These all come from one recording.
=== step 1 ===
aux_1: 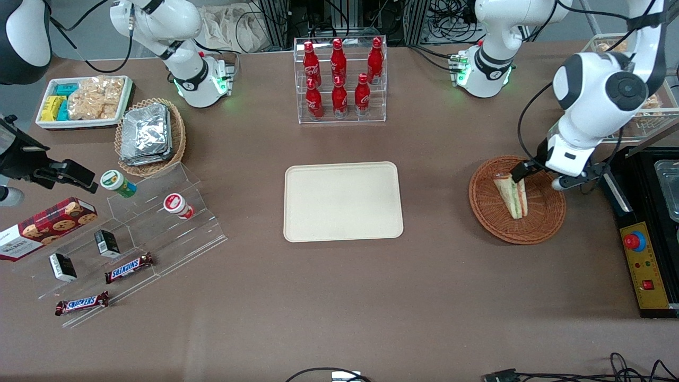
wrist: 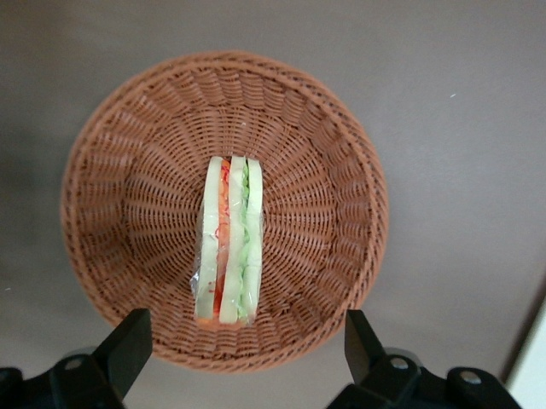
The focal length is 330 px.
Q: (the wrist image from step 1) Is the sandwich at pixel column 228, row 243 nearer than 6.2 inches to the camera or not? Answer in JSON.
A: {"estimate": false}
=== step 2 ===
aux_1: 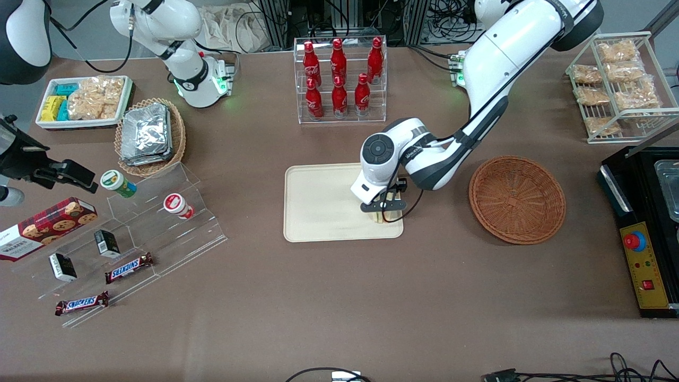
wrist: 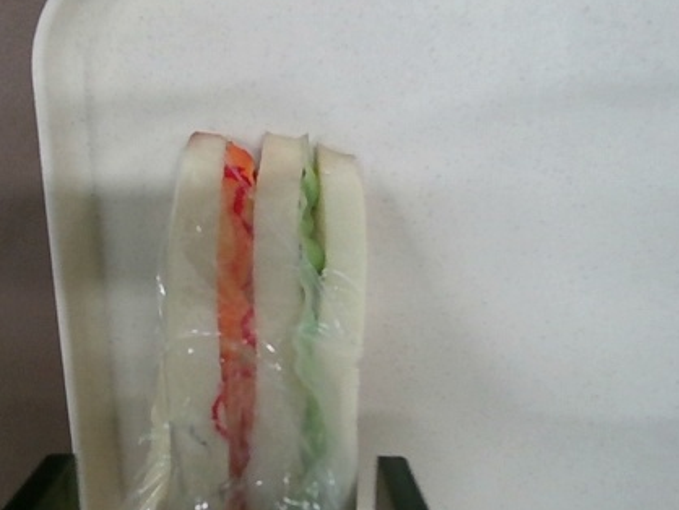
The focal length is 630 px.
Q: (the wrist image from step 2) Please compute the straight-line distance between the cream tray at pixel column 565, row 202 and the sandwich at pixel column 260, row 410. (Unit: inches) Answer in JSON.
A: {"estimate_in": 4.1}
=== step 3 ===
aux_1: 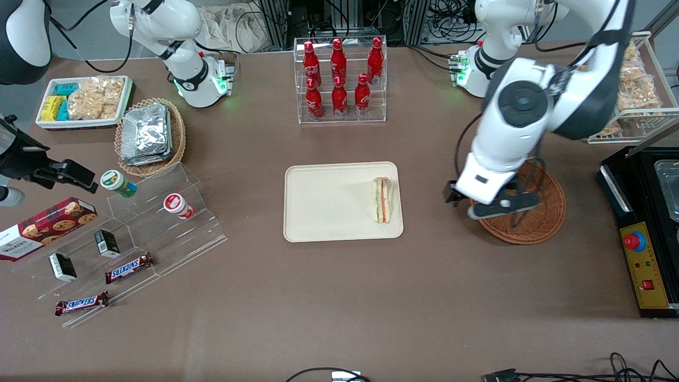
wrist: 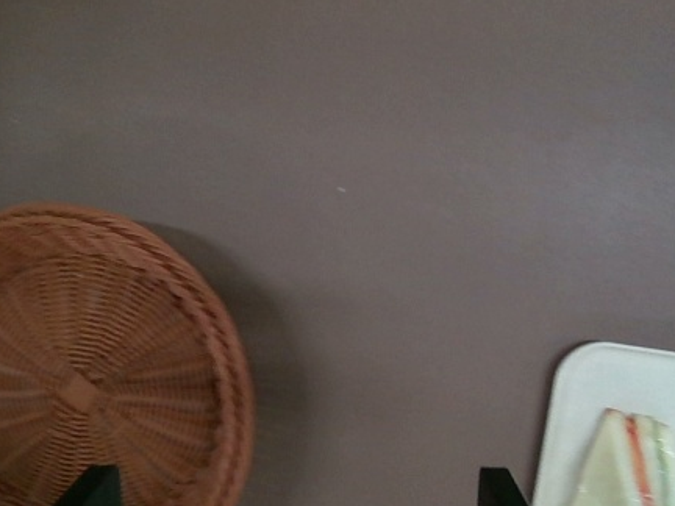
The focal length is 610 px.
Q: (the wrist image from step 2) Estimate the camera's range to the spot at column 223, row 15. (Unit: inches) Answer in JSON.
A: {"estimate_in": 6.8}
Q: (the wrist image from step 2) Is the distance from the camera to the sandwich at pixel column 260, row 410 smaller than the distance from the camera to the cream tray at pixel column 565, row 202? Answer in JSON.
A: {"estimate": true}
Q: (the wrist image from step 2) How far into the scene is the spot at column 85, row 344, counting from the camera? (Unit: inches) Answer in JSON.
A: {"estimate_in": 7.6}
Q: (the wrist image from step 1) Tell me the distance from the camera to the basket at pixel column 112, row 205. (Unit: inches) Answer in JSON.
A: {"estimate_in": 12.8}
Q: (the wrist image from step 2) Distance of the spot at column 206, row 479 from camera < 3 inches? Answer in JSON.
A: {"estimate": false}
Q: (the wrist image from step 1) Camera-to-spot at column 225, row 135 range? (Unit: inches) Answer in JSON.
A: {"estimate_in": 12.7}
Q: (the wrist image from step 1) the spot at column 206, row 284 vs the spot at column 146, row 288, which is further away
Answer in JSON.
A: {"estimate": "spot at column 146, row 288"}
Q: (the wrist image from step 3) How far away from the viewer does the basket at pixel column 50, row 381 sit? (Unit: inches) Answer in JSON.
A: {"estimate_in": 18.7}
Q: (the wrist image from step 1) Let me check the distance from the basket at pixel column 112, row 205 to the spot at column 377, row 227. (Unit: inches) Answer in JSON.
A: {"estimate_in": 10.0}
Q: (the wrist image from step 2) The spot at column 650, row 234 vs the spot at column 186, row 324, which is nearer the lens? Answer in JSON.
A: {"estimate": "spot at column 186, row 324"}
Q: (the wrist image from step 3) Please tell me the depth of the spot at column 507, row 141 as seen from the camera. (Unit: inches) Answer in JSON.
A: {"estimate_in": 17.2}
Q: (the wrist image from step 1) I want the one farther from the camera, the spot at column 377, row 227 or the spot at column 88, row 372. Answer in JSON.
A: {"estimate": "spot at column 377, row 227"}
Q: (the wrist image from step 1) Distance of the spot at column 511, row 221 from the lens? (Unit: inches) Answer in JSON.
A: {"estimate_in": 13.8}
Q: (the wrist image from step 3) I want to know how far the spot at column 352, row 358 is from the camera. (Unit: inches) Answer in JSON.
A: {"estimate_in": 18.1}
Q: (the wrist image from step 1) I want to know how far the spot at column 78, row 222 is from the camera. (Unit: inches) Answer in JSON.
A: {"estimate_in": 11.8}
